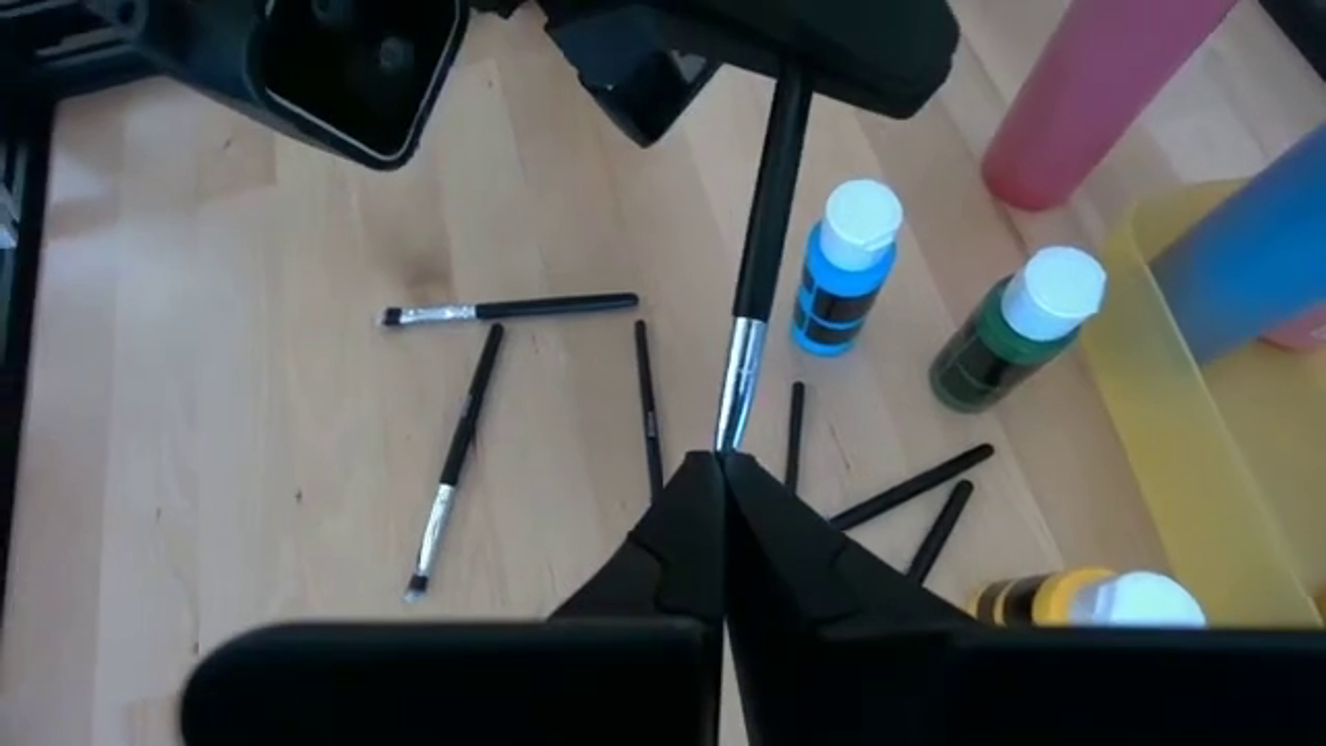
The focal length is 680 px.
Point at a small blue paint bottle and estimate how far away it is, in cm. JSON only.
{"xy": [854, 237], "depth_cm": 23.8}
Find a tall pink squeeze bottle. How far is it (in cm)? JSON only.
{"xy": [1121, 48], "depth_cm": 25.2}
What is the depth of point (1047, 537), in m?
0.289
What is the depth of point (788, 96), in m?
0.110
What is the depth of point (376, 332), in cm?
34.8
